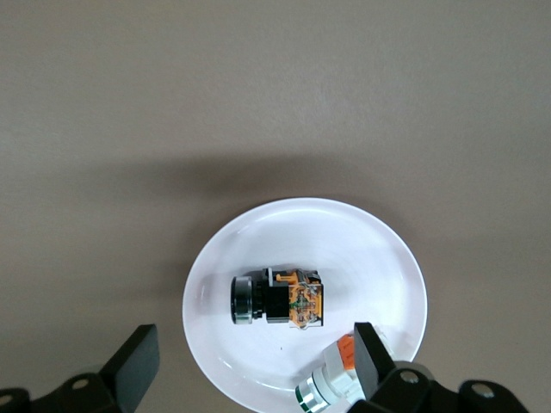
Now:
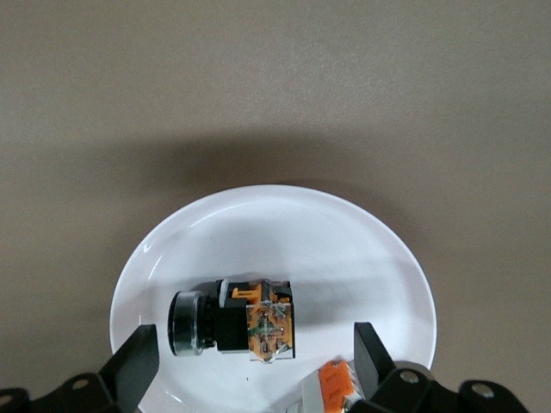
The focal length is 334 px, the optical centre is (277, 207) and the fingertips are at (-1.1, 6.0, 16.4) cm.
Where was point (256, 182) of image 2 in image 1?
[292, 195]
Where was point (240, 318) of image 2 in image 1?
[284, 294]
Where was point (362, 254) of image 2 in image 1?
[372, 251]
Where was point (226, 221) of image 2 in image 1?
[270, 224]
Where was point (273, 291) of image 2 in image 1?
[306, 276]
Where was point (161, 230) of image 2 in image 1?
[223, 232]
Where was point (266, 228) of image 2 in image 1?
[300, 230]
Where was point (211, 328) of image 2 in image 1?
[262, 302]
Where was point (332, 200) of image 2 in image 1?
[350, 209]
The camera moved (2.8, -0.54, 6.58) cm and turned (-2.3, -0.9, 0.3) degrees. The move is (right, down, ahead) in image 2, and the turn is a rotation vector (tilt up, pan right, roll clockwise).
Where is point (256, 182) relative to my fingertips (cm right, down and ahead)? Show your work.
Match in image 1: (292, 195)
Lens distortion: small
With the camera's turn undone = (292, 195) rotated by (2.3, 0.9, -0.3) degrees = (297, 181)
Disparity in x = 297 - 256 = 41 px
Pixels from centre = 297 - 277 = 20 px
Depth = (focal length * move right - pixels from centre * move ahead) / disparity = (334 * 2.8 - 20 * 6.58) / 41 = (935.2 - 131.6) / 41 = 803.6 / 41 = 19.6 cm
Right of the camera = (x - centre x) * depth / focal length = (256 - 277) * 19.6 / 334 = -1.2 cm
Down from the camera = (y - centre y) * depth / focal length = (182 - 207) * 19.6 / 334 = -1.5 cm
From the fingertips = (right, down, depth) - fingertips = (-1.2, -1.5, 19.6) - (-1.1, 6.0, 16.4) = (-0.1, -7.5, 3.2) cm
Between the fingers? no
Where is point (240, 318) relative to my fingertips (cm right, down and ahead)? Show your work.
Match in image 1: (284, 294)
Lens distortion: small
With the camera's turn undone = (284, 294) rotated by (2.3, 0.9, -0.3) degrees = (290, 280)
Disparity in x = 290 - 240 = 50 px
Pixels from centre = 290 - 277 = 13 px
Depth = (focal length * move right - pixels from centre * move ahead) / disparity = (334 * 2.8 - 13 * 6.58) / 50 = (935.2 - 85.54) / 50 = 849.66 / 50 = 17.0 cm
Right of the camera = (x - centre x) * depth / focal length = (240 - 277) * 17.0 / 334 = -1.9 cm
Down from the camera = (y - centre y) * depth / focal length = (318 - 207) * 17.0 / 334 = 5.6 cm
From the fingertips = (right, down, depth) - fingertips = (-1.9, 5.6, 17.0) - (-1.1, 6.0, 16.4) = (-0.8, -0.4, 0.6) cm
Between the fingers? maybe
